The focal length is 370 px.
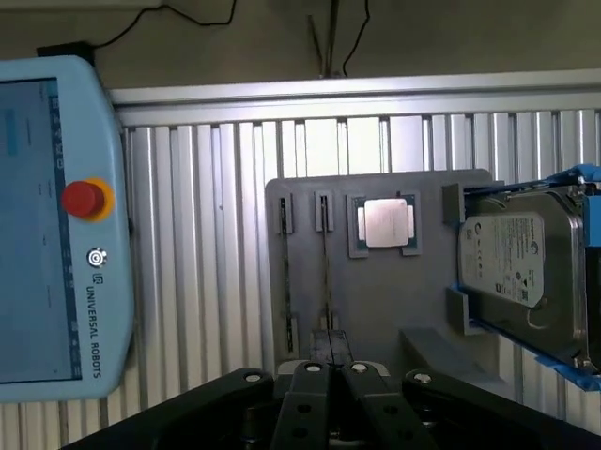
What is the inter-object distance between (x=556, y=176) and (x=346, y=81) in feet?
0.677

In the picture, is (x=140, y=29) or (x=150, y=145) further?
(x=140, y=29)

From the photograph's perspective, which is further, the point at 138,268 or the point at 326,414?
the point at 138,268

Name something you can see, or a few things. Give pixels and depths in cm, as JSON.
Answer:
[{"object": "red stop button", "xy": [85, 199], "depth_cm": 29.2}, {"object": "teach pendant", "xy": [56, 281], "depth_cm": 31.9}, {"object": "ram", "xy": [324, 262], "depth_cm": 34.0}]

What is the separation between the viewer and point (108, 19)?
125.4 cm

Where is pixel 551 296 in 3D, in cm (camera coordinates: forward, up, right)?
(21.0, -3.9, 14.4)

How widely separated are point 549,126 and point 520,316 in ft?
0.680

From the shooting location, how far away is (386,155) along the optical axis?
34.8cm

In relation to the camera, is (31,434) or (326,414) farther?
(31,434)

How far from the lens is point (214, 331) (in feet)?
1.158

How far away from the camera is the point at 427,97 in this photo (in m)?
0.347

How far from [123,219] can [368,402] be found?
0.287 m

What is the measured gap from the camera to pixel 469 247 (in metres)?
0.309

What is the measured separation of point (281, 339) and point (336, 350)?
0.201 meters

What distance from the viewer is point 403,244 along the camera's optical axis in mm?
326

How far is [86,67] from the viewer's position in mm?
311

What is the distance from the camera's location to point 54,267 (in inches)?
12.54

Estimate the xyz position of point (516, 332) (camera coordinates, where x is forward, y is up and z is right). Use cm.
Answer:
(24.8, -7.0, 14.7)
